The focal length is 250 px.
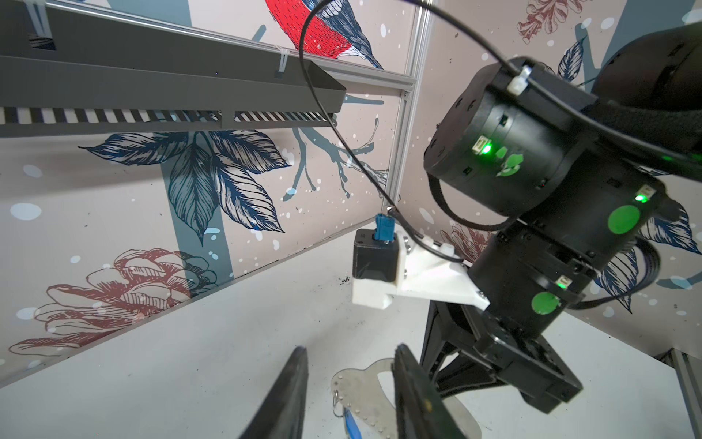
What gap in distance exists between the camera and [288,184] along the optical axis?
0.600 meters

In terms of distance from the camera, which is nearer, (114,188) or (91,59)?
(91,59)

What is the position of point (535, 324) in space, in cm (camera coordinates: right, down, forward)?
(11.7, 6.4, 15.5)

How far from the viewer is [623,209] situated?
0.132 metres

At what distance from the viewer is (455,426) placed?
0.200ft

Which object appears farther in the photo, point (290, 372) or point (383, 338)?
point (383, 338)

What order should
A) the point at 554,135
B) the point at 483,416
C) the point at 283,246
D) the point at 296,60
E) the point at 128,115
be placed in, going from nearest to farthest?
the point at 554,135 → the point at 128,115 → the point at 483,416 → the point at 296,60 → the point at 283,246

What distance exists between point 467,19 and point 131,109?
2.412 ft

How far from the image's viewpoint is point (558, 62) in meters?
0.518

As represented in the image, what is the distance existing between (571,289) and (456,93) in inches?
26.15

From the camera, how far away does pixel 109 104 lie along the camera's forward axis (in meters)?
0.227

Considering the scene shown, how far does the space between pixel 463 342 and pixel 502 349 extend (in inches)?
1.40

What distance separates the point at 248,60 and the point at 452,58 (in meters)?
0.545

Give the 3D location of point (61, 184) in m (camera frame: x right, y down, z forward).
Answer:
(-0.389, -0.037, 0.333)

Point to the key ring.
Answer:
(335, 402)

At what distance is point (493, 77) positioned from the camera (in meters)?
0.128

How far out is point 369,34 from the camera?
0.611 m

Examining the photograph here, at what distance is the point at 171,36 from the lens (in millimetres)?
316
